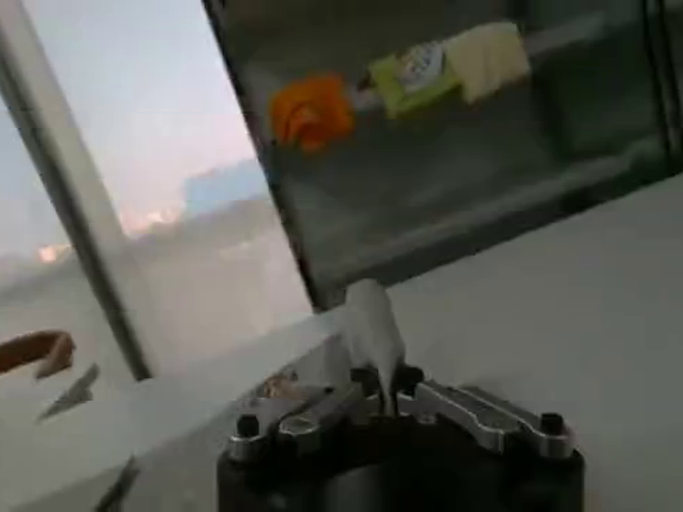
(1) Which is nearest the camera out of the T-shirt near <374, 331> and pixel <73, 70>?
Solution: the T-shirt near <374, 331>
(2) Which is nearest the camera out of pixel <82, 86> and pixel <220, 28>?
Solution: pixel <220, 28>
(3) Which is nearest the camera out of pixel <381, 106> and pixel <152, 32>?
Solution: pixel <381, 106>
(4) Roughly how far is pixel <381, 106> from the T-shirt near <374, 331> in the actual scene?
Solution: 0.94 m
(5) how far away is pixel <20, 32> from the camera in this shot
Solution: 1.50 m
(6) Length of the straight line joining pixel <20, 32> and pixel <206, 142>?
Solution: 0.65 m
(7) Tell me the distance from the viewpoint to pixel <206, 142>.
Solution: 1.59 m
